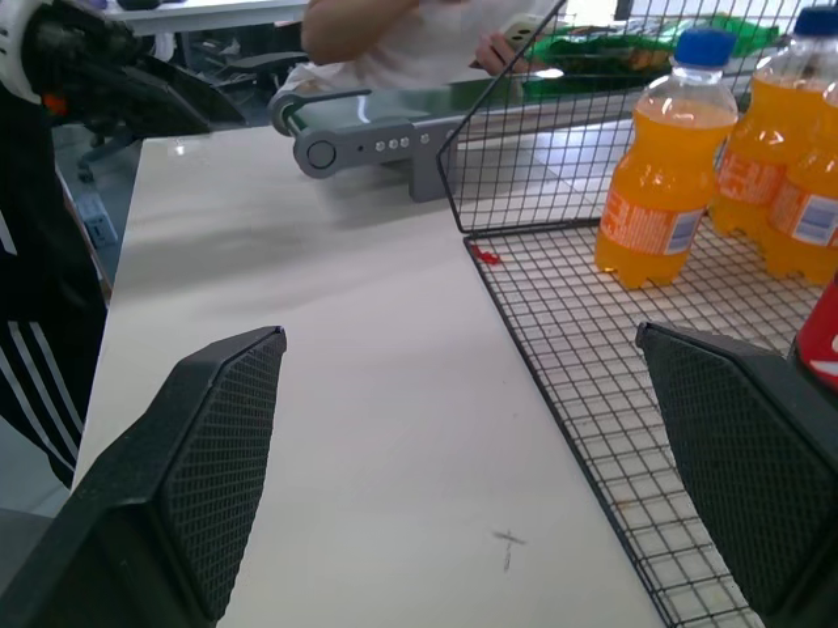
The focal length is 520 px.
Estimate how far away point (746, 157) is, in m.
0.377
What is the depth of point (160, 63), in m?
0.350
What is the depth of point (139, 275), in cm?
37.3
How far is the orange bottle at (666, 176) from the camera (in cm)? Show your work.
Real size ~ 16.0 cm
Edge pixels: (629, 288), (715, 30)
Size in the image = sqrt((715 - 629)**2 + (288 - 30)**2) = 272 px
Depth = focal length * real size / size in the image = 520 * 16.0 / 272 = 30.6 cm
